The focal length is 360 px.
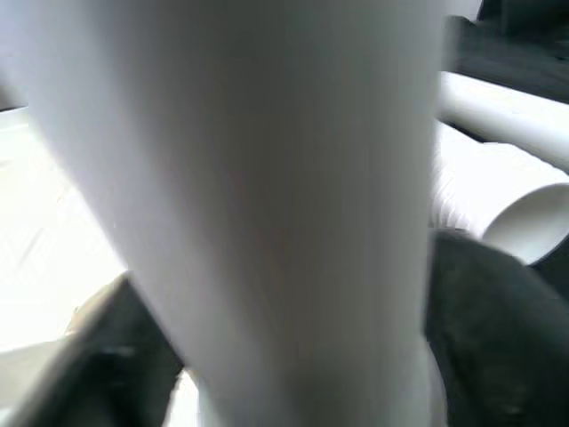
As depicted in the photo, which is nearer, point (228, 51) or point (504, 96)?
point (228, 51)

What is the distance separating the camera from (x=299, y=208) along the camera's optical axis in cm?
4.3

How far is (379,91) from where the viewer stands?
1.57 inches

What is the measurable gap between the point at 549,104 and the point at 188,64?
0.21 metres

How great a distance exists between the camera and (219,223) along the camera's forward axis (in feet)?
0.15

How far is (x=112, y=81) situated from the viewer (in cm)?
6.2

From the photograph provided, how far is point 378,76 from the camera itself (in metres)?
0.04

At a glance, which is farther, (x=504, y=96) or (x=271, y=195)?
(x=504, y=96)

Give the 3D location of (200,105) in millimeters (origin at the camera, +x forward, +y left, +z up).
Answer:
(39, 9, 11)

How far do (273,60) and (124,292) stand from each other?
0.05 metres

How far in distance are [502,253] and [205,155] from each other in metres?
0.05

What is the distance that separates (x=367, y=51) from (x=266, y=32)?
0.43 inches

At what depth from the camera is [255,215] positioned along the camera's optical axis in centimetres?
4.4

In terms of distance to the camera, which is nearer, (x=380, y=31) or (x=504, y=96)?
(x=380, y=31)

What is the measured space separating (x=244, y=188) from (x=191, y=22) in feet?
0.06

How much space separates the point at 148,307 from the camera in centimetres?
6.5

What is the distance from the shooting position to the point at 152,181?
0.05m

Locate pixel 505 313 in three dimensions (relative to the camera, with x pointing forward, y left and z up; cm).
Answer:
(5.4, -3.4, -1.6)

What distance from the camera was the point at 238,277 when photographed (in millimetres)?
52

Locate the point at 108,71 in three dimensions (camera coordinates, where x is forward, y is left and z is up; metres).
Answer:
(0.062, 0.031, 0.023)
